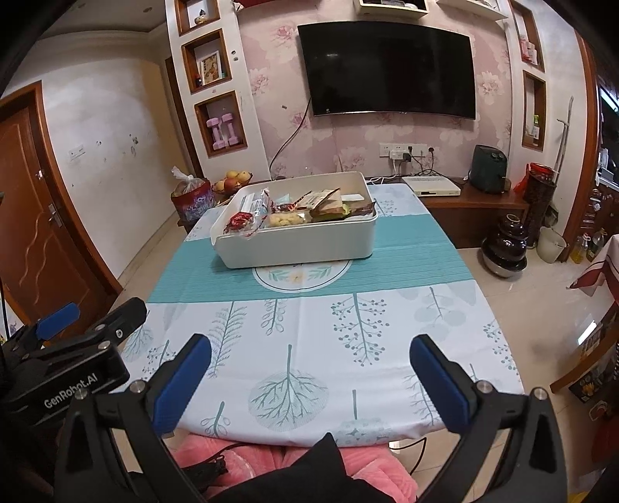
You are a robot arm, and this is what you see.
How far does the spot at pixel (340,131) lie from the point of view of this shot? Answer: 130.7 cm.
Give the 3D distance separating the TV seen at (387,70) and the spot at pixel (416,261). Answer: 127.4 cm.
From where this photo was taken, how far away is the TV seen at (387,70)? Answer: 95.8 cm.
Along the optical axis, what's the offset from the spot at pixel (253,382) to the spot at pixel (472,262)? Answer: 98.3 cm.
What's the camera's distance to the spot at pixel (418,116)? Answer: 117.1 cm.
